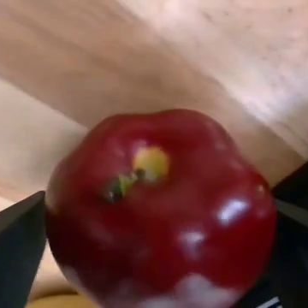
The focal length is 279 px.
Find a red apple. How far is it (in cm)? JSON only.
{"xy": [163, 205], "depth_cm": 7.1}
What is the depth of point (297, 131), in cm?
12.1
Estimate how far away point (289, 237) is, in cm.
8.0
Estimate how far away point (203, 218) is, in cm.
6.9
